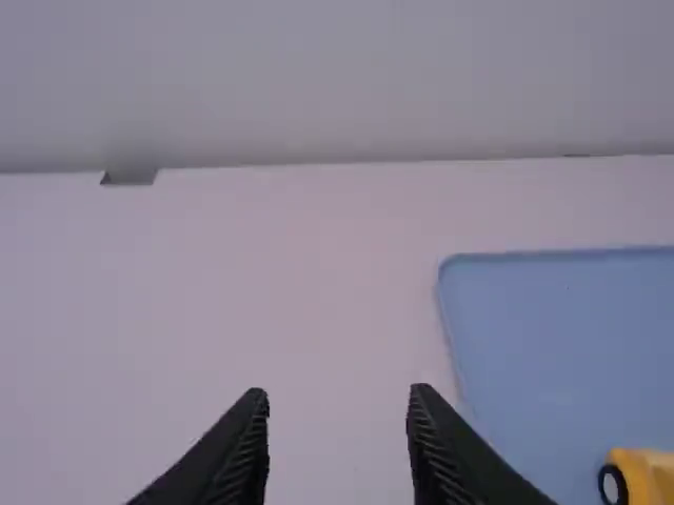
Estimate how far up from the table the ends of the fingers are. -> 221 mm
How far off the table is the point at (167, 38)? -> 149 mm
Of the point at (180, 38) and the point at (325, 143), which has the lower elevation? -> The point at (325, 143)
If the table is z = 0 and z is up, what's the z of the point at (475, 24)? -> 156 mm
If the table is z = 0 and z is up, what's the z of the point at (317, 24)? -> 158 mm
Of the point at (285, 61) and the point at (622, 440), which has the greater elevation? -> The point at (285, 61)
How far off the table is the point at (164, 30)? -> 157 mm
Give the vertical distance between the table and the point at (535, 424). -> 0 mm
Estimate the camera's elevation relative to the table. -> 315 mm
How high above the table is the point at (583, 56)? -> 122 mm
